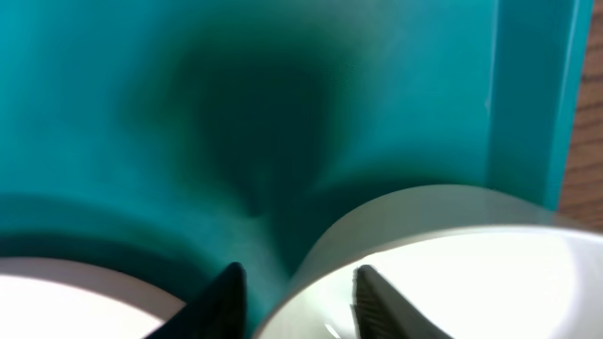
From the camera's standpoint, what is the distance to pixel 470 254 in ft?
0.368

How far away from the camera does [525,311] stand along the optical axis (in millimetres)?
126

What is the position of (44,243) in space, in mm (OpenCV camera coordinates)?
(-97, 29, 116)

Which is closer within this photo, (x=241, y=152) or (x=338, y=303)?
(x=241, y=152)

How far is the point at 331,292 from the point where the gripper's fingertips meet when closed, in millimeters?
35

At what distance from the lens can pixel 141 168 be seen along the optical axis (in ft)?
0.350

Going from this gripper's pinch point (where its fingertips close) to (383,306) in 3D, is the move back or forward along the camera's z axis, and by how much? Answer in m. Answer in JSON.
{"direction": "back", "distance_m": 0.029}

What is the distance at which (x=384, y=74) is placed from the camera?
0.322ft

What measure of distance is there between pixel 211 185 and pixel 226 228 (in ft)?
0.058

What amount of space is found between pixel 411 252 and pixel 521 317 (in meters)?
0.065

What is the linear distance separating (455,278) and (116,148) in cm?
13.4

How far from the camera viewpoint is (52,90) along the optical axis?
9.8cm

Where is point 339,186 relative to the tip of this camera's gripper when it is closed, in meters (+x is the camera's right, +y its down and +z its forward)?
(0.015, -0.028, 0.016)

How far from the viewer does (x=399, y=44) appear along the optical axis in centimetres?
9.5

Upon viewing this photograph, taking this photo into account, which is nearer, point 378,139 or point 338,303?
point 378,139

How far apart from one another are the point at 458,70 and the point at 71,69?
12.4cm

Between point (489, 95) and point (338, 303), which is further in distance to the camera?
point (338, 303)

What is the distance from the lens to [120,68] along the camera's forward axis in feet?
0.314

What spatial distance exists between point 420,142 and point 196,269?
9.8 centimetres

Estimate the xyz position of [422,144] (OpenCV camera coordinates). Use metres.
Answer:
(0.043, -0.008, 0.106)

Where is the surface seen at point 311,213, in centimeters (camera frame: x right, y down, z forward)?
(0.5, 1.7, 11.4)

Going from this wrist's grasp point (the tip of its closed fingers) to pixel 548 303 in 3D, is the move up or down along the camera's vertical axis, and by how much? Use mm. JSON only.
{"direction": "down", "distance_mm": 21}

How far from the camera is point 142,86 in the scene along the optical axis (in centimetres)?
9.8

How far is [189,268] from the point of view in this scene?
121 millimetres
